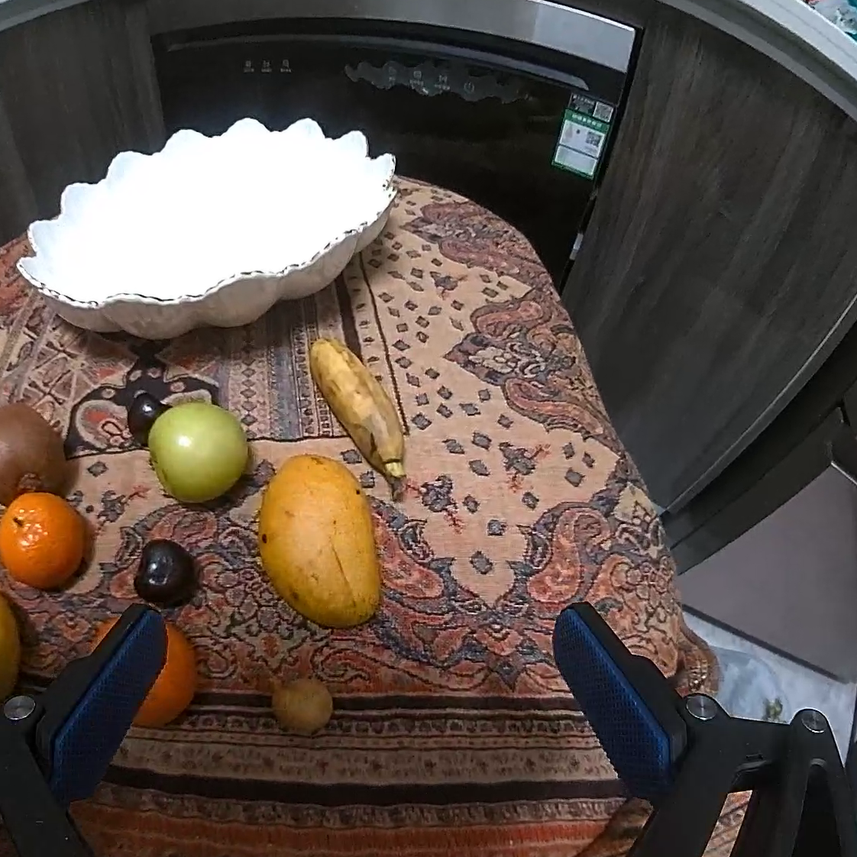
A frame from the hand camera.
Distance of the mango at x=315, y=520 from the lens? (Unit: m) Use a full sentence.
The distance between the lens and the mango at x=315, y=520 is 0.187 meters.
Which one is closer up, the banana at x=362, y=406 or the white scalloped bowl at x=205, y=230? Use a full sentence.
Of the banana at x=362, y=406 and the white scalloped bowl at x=205, y=230, the lower depth value goes to the banana.
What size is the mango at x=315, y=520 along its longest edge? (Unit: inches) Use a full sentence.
The actual length of the mango at x=315, y=520 is close to 2.9 inches.
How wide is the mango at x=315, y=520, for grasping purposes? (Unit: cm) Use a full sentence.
Edge to edge, the mango at x=315, y=520 spans 4.7 centimeters.
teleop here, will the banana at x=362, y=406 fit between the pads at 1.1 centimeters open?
no
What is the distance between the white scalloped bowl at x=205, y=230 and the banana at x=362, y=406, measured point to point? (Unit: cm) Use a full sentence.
The straight-line distance between the white scalloped bowl at x=205, y=230 and the banana at x=362, y=406 is 24.9 centimeters.
